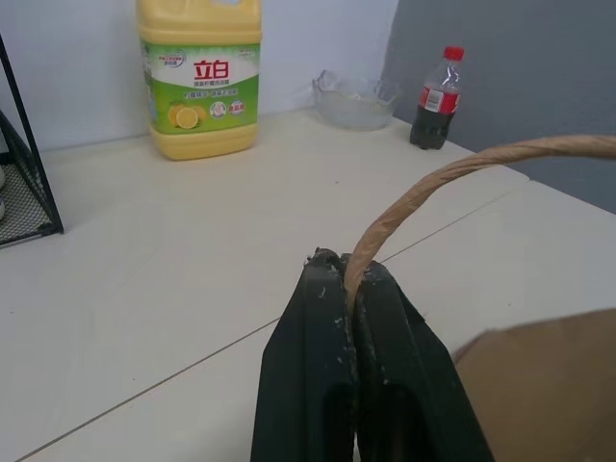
viewer distance to pixel (45, 403) = 23 centimetres
pixel (504, 186) to pixel (116, 442) depth separation = 34 centimetres
nearest to cam (pixel (90, 255)|pixel (449, 144)) = pixel (90, 255)
